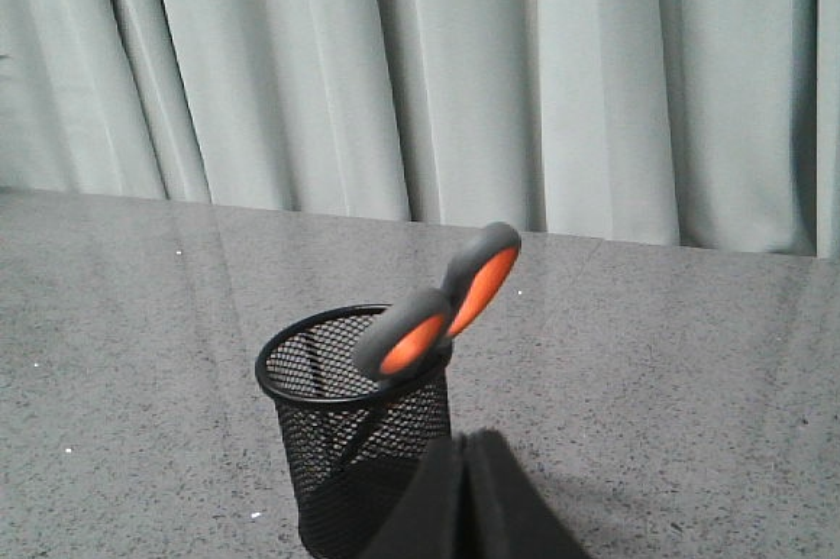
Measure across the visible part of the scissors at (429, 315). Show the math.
Actual size: about 7.4 cm
Edges: (362, 374), (521, 237)
Apparent size = sqrt((521 - 362)^2 + (374 - 237)^2) = 210 px
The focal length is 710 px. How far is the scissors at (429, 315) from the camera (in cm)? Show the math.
Depth = focal length * actual size / apparent size = 710 * 7.4 / 210 = 25.0 cm
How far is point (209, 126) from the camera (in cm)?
81.3
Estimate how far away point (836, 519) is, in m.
0.338
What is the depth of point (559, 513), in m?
0.354
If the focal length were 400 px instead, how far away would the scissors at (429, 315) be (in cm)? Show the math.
Depth = focal length * actual size / apparent size = 400 * 7.4 / 210 = 14.1 cm
